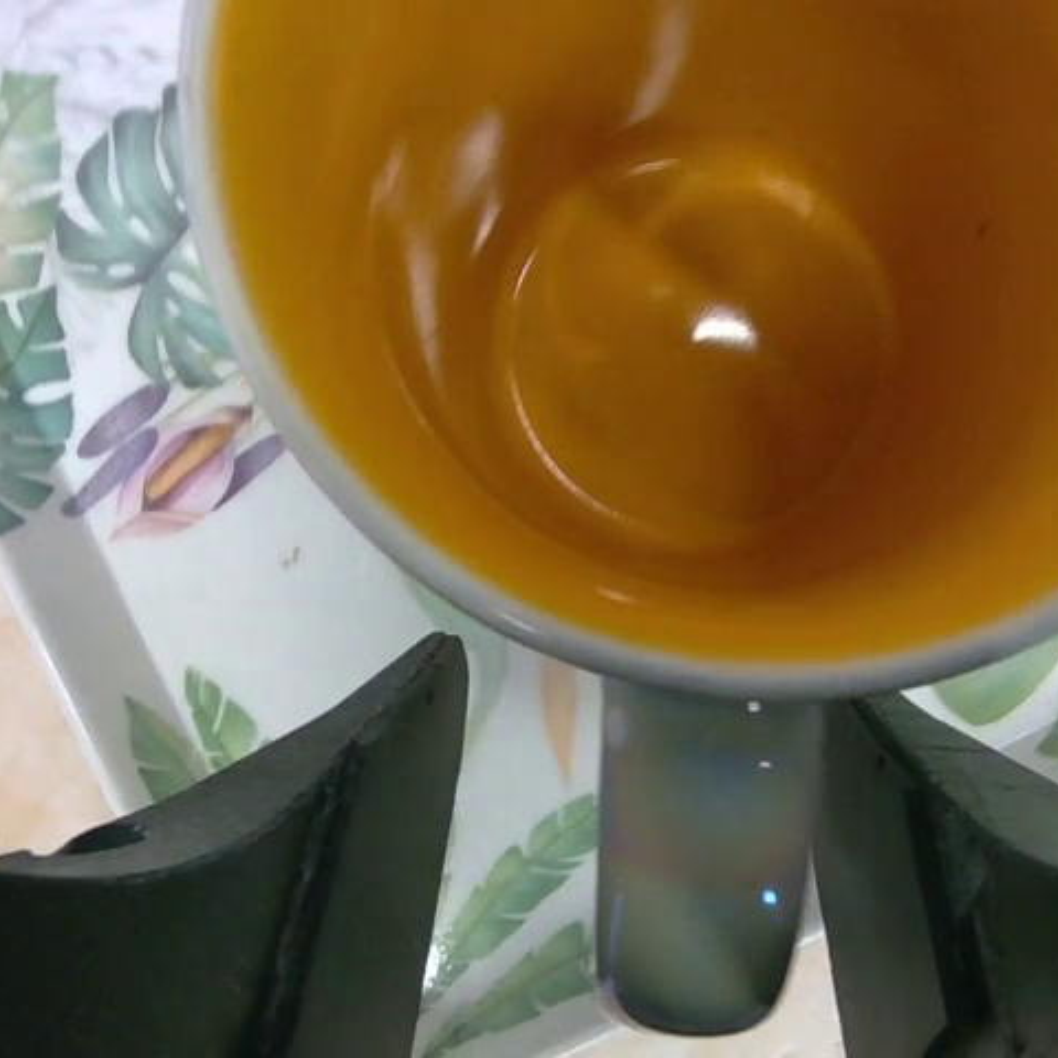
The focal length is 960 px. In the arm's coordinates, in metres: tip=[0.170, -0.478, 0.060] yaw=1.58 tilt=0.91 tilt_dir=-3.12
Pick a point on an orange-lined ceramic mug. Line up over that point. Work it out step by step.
Orange-lined ceramic mug: pixel (776, 314)
Going straight down, the gripper lands at: (628, 635)
Offset right in the picture ≈ 0.027 m
Offset up in the picture ≈ 0.060 m
Picture right, in the arm's axes = (cos(yaw), sin(yaw)) = (cos(1.58), sin(1.58)) = (-0.009, 1.000)
Picture up, in the arm's axes = (-sin(yaw), cos(yaw)) = (-1.000, -0.009)
Move = offset right · picture right + offset up · picture up = 0.027 · (-0.009, 1.000) + 0.060 · (-1.000, -0.009) = (-0.060, 0.026) m
New position = tip + move = (0.170, -0.478) + (-0.060, 0.026) = (0.110, -0.452) m
Length of the move = √((-0.060)² + 0.026²) = 0.065 m
Lined up to begin with (within 0.02 m)? 0.065 ≥ 0.02, so no
